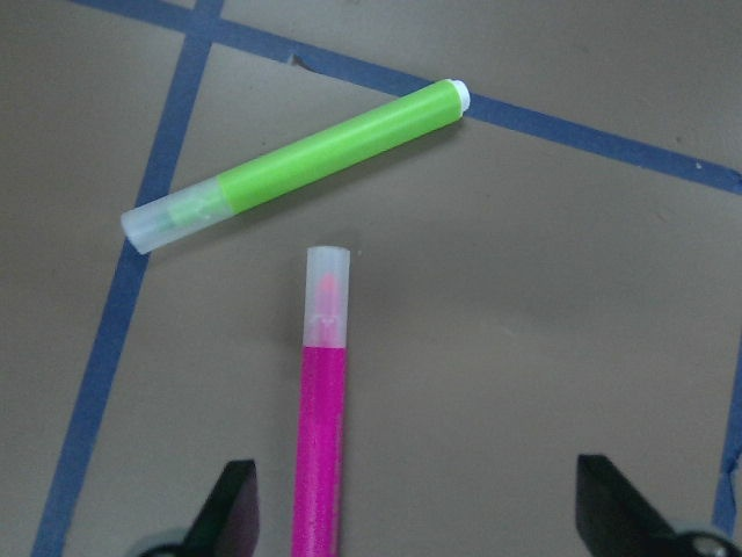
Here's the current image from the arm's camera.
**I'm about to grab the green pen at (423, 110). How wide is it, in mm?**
14

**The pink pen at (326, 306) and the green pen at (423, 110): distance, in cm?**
8.0

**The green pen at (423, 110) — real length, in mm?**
131

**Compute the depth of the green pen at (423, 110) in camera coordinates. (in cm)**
19.7

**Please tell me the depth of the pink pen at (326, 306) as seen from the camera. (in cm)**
18.7

